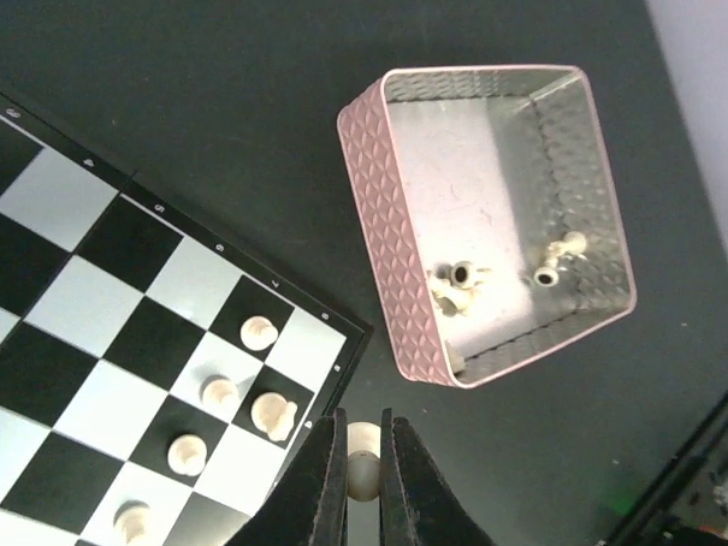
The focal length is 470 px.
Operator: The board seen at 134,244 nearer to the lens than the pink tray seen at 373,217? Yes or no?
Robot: yes
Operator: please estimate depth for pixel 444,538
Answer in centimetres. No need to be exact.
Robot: 5 cm
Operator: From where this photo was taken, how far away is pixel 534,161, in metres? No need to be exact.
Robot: 0.35 m
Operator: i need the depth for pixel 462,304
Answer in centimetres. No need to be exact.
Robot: 29 cm
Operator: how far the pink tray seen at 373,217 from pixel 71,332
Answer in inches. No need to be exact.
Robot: 6 in
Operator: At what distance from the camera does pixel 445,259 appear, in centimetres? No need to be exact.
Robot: 30 cm
